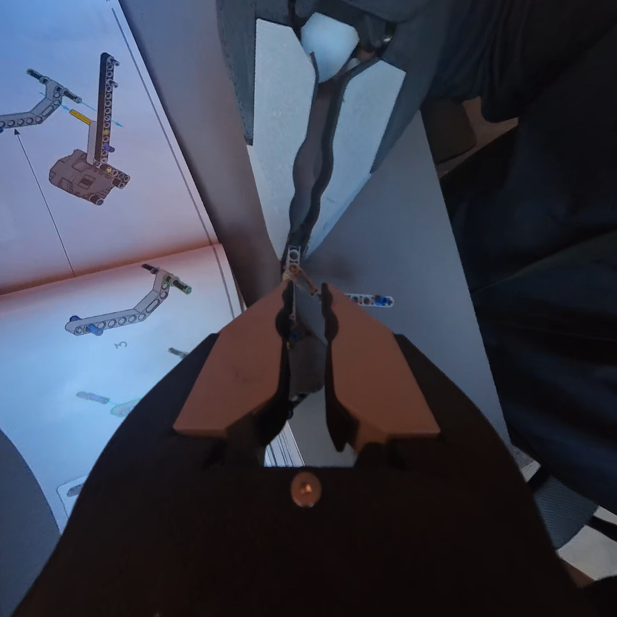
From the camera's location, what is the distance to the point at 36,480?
0.144 m

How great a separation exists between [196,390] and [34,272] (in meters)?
0.158

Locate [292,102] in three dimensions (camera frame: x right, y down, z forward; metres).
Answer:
(-0.007, -0.089, 0.112)

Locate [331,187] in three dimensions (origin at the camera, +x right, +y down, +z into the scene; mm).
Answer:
(12, -63, 134)

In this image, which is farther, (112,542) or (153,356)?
(153,356)

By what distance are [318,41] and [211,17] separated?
0.518ft

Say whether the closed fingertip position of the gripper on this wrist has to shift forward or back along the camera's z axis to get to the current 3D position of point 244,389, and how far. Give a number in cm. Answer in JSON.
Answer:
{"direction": "back", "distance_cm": 7.8}

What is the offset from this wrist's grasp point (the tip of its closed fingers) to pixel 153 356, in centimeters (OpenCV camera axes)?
(-9.0, 4.3, -0.2)

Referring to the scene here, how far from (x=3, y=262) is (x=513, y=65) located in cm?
43.2

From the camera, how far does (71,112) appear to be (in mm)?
167

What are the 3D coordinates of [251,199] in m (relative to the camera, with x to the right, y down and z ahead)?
(-0.043, -0.083, 0.197)

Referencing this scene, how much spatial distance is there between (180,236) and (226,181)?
5.5 cm

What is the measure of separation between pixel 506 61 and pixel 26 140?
0.396m

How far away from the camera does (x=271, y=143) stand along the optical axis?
119 mm

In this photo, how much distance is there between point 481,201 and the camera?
0.256 meters

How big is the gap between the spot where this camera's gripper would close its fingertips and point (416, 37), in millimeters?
116

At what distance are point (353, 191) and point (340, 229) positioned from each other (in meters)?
0.078

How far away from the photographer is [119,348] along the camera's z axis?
14.2 centimetres

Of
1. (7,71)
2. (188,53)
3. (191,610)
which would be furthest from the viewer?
(188,53)

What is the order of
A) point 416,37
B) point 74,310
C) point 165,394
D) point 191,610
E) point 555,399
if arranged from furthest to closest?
point 555,399 > point 74,310 > point 416,37 > point 165,394 > point 191,610

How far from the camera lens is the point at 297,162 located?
20.9cm

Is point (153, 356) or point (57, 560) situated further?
point (153, 356)

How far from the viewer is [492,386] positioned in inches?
9.63

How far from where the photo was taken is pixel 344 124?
12.0cm

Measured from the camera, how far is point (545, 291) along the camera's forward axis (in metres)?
0.213

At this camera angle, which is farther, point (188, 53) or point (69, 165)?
point (188, 53)

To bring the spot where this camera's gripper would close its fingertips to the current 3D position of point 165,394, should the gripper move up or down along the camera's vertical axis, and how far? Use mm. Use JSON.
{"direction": "down", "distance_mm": 39}
